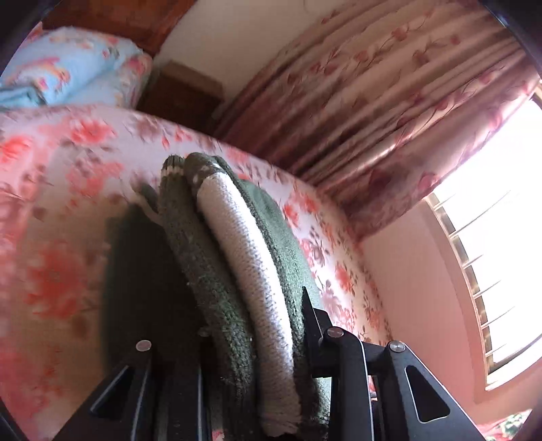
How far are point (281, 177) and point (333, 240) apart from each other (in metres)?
0.218

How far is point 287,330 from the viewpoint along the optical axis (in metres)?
0.080

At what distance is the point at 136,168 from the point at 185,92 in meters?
1.148

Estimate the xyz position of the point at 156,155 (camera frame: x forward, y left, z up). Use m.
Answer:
(0.265, 0.171, 0.122)

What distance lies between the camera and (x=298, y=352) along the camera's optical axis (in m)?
0.079

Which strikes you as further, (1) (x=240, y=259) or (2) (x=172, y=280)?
(2) (x=172, y=280)

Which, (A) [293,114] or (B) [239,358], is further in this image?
(A) [293,114]

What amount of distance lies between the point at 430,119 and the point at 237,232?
70.5cm

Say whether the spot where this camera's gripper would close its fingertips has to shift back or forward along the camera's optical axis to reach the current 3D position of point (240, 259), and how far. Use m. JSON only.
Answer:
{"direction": "back", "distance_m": 0.043}

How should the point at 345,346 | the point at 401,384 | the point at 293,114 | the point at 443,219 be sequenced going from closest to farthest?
the point at 401,384 < the point at 345,346 < the point at 443,219 < the point at 293,114

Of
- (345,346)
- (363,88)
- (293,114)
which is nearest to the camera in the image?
(345,346)

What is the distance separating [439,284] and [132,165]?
0.798 meters

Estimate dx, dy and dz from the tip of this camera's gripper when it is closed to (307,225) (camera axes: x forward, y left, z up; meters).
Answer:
(0.346, -0.087, 0.061)

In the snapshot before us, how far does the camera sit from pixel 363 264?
63.3 cm

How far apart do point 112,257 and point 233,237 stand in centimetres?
16.0

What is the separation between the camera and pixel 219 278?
8.6 centimetres

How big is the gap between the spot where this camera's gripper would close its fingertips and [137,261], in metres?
0.143

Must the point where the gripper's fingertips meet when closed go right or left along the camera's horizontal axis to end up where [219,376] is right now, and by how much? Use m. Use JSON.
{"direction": "left", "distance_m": 0.020}

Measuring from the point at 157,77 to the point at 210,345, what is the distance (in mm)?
1406

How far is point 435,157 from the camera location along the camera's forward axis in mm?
483

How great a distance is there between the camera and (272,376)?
7.1 cm

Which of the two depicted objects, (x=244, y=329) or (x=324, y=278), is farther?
(x=324, y=278)

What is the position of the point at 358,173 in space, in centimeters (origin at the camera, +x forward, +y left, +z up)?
(62.3, -29.4, 20.9)

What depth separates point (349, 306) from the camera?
0.432 m

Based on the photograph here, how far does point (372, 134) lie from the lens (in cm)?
56.1

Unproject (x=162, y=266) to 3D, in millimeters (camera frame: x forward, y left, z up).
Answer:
(193, 110, -31)

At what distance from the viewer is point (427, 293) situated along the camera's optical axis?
497mm
